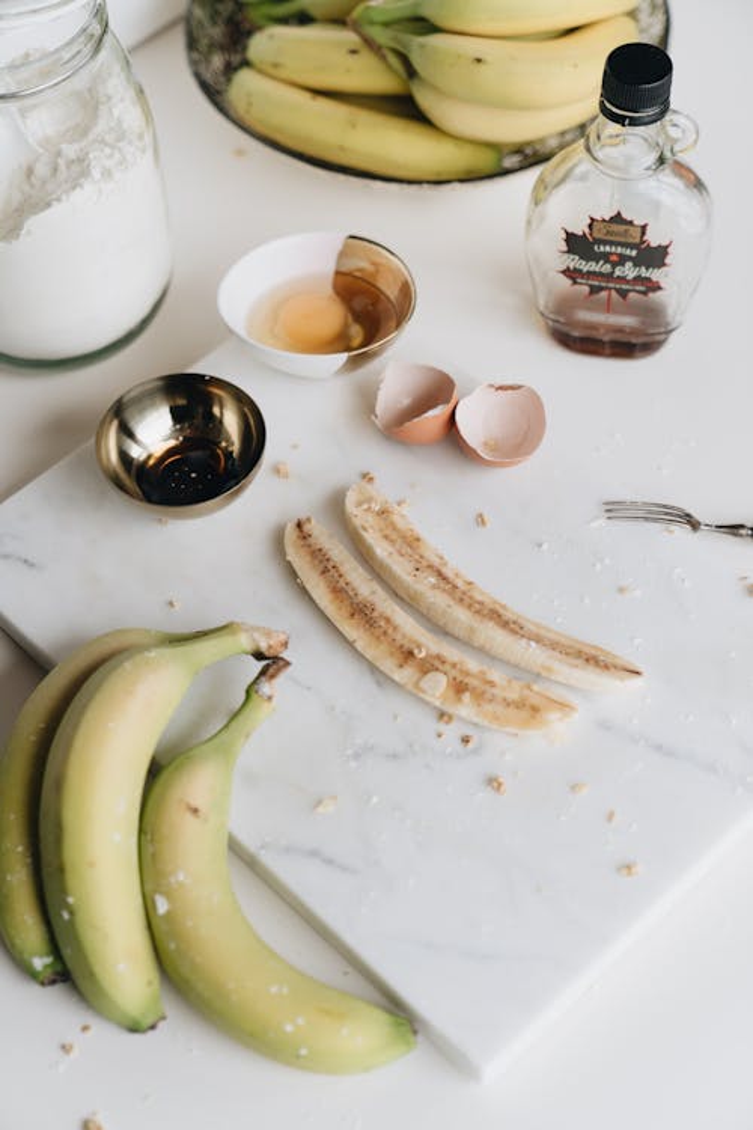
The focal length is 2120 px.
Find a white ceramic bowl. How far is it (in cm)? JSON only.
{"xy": [304, 264], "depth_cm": 105.1}
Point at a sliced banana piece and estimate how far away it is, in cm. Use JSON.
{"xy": [469, 600], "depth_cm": 94.8}
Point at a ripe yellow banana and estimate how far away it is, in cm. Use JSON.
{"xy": [112, 814], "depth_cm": 85.2}
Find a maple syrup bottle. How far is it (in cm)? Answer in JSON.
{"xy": [619, 217], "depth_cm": 99.7}
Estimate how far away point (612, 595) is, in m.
0.957
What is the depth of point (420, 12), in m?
1.069
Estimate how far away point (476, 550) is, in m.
0.973
